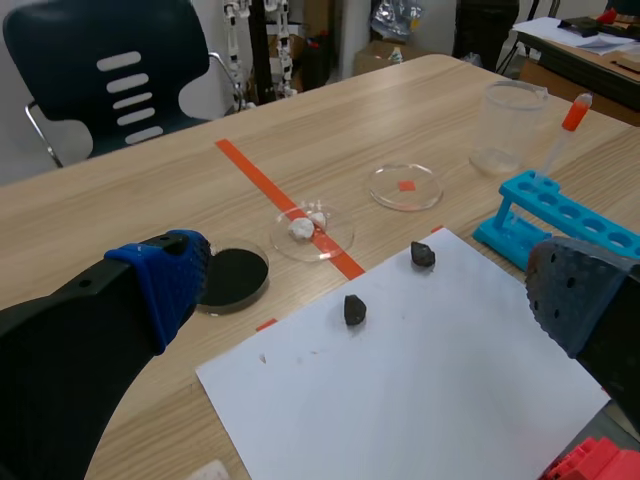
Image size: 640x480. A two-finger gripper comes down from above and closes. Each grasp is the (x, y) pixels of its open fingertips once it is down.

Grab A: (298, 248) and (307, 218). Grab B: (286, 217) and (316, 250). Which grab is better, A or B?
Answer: B

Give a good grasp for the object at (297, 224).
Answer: [[272, 226], [330, 238]]

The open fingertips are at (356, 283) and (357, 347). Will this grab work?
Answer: Yes

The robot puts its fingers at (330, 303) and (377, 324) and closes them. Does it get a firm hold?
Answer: Yes

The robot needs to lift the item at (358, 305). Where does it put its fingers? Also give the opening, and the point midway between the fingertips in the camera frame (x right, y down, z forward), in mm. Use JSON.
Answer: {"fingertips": [[331, 313], [376, 313]], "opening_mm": 40, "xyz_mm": [27, 59, 352]}

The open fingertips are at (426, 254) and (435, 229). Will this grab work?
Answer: No

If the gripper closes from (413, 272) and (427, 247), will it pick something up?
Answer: Yes

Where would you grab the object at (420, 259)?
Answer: [[401, 248], [443, 266]]

